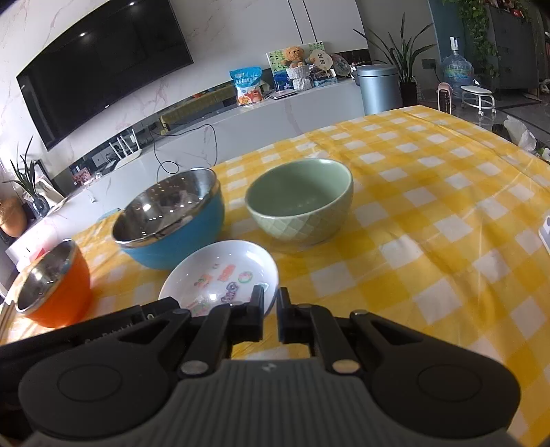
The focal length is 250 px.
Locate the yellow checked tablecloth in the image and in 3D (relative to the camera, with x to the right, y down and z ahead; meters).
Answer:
[430, 206], at (0.155, -0.025, 0.216)

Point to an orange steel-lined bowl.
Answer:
(51, 285)

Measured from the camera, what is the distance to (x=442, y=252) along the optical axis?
0.173 meters

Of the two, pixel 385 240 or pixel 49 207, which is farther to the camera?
pixel 49 207

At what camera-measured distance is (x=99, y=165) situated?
145.0 centimetres

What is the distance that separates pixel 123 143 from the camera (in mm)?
1379

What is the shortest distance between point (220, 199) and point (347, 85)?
4.636 feet

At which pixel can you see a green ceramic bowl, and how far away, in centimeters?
[301, 199], 25.3 centimeters

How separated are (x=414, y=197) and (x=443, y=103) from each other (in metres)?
1.526

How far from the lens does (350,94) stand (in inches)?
51.41

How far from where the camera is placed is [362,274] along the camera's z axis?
0.187 metres

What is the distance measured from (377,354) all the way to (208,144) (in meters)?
1.415

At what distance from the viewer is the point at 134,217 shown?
0.851 feet

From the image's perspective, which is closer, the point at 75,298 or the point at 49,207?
the point at 75,298

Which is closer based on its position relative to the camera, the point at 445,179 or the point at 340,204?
the point at 340,204

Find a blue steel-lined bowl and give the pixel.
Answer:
[172,219]

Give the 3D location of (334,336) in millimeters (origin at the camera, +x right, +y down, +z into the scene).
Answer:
(19, 31, 72)

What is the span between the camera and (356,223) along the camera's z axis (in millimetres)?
231

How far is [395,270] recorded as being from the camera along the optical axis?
0.585 ft

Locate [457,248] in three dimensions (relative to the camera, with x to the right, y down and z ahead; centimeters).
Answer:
(15.3, 1.3, 17.0)

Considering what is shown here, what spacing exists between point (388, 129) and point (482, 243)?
0.283 meters
